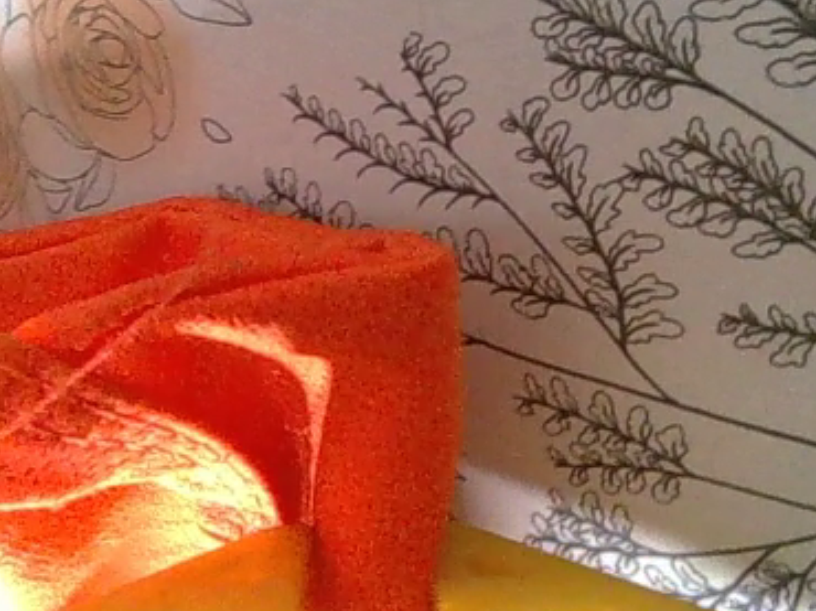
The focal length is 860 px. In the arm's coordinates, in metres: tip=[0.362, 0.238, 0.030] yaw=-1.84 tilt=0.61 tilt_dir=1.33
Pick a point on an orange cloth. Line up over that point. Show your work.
Orange cloth: pixel (84, 349)
Where the gripper would land: (365, 565)
Offset right in the picture ~ -0.036 m
Offset up in the picture ~ 0.017 m
Picture right, in the arm's axes = (cos(yaw), sin(yaw)) = (cos(-1.84), sin(-1.84)) = (-0.266, -0.964)
Picture up, in the arm's axes = (-sin(yaw), cos(yaw)) = (0.964, -0.266)
Move = offset right * picture right + offset up * picture up = -0.036 * (-0.266, -0.964) + 0.017 * (0.964, -0.266) = (0.026, 0.030) m
Goal = tip + move = (0.362, 0.238) + (0.026, 0.030) = (0.388, 0.268) m
Length of the move = sqrt(0.026**2 + 0.030**2) = 0.040 m
Already lined up (within 0.02 m)? 0.040 >= 0.02, so no
